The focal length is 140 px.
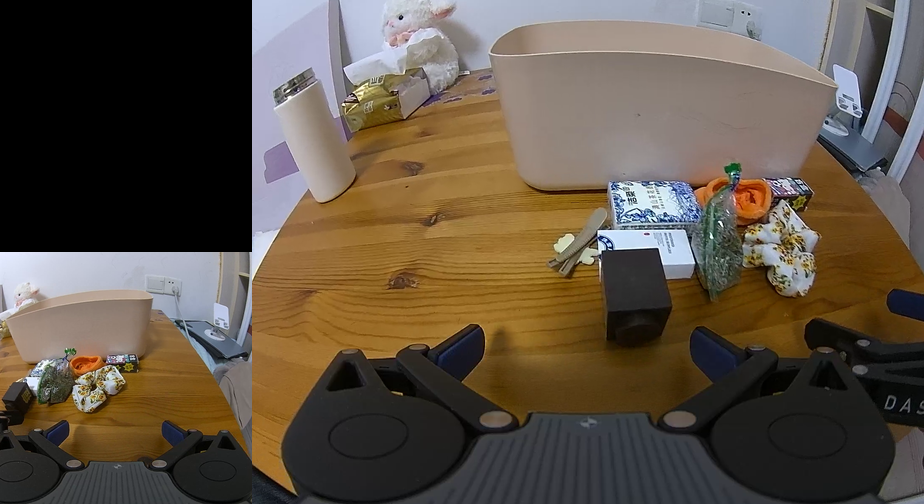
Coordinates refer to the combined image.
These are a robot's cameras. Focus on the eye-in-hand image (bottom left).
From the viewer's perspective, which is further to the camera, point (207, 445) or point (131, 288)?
point (131, 288)

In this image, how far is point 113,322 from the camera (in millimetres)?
209

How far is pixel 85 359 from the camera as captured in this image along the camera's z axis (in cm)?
24.6

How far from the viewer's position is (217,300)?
58.1 cm

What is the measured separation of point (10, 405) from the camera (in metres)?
0.154

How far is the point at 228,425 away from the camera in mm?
160

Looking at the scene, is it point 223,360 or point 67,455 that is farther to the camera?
point 223,360

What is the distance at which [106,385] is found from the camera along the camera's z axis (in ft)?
0.636

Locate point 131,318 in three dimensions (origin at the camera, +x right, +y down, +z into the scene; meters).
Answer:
(0.010, -0.091, 0.208)

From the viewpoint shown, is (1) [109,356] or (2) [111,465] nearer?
(2) [111,465]

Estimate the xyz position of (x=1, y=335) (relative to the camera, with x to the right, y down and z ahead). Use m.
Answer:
(-0.550, -0.206, 0.450)

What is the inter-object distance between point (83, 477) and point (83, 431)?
122 mm

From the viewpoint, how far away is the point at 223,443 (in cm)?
7.2

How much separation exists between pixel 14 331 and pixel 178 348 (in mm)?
355

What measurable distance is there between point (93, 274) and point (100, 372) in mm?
580

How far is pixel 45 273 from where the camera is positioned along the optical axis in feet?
1.603

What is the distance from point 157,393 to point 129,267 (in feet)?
1.996
